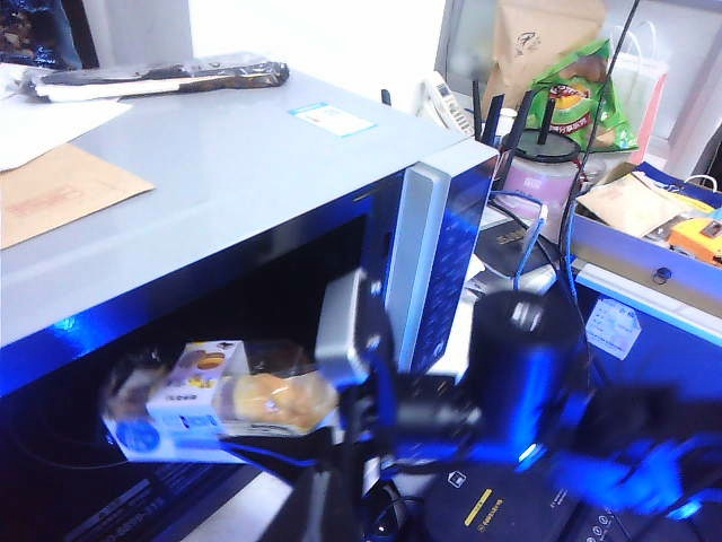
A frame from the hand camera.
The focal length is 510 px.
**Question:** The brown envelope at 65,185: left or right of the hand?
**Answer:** left

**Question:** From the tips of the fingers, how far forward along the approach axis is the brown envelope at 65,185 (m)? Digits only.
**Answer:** 0.209

